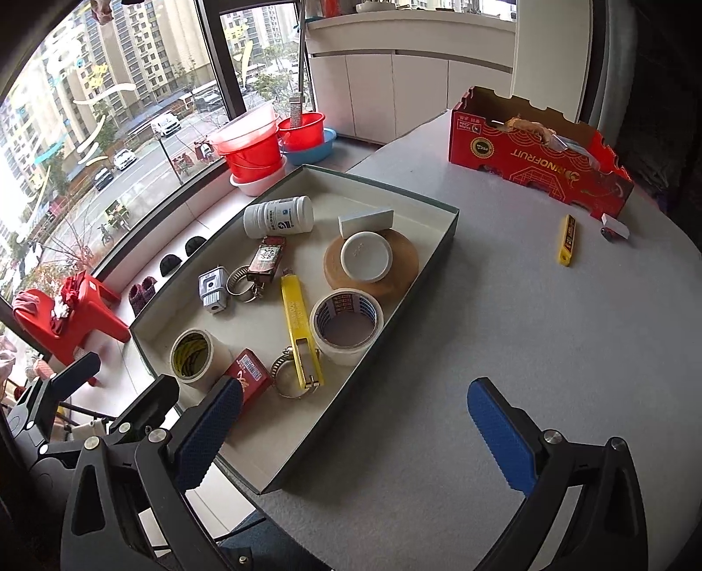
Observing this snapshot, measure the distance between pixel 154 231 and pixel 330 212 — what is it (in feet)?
4.355

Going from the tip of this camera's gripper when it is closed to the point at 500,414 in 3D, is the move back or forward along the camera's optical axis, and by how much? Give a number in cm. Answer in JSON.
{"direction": "back", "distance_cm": 5.2}

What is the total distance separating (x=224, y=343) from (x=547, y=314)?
0.970 feet

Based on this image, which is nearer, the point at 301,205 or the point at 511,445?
the point at 511,445

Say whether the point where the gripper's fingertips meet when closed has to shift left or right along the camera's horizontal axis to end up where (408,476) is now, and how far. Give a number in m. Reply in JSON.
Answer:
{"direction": "right", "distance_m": 0.036}

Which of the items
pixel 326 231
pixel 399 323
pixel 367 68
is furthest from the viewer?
pixel 367 68

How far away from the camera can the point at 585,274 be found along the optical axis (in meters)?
0.223

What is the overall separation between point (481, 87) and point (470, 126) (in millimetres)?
240

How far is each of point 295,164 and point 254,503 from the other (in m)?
1.560

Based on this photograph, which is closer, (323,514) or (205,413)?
(205,413)

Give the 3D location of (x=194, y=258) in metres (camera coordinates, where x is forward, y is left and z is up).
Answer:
(0.242, 0.165, 0.043)

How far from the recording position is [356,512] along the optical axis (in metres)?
0.142

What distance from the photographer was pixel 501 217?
279mm

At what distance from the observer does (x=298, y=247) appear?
0.885 feet

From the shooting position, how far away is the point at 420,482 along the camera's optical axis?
0.492ft

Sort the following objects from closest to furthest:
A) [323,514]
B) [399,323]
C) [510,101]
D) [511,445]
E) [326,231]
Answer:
[511,445]
[323,514]
[399,323]
[326,231]
[510,101]

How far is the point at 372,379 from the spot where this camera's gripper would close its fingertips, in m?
0.071

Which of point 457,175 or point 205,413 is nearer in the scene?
point 205,413

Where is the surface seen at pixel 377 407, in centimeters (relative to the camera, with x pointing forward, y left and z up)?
(18.4, -1.7, -7.7)

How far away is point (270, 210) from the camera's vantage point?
0.827ft

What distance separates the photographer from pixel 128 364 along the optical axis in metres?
0.818

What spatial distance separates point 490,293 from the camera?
0.225 m

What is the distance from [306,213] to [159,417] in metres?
0.218

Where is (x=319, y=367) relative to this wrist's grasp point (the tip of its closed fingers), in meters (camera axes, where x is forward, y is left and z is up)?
(0.049, 0.025, -0.009)

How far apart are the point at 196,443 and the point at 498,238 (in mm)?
305

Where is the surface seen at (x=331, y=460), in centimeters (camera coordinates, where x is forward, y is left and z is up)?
(16.5, 1.6, -11.2)

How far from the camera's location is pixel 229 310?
0.235 metres
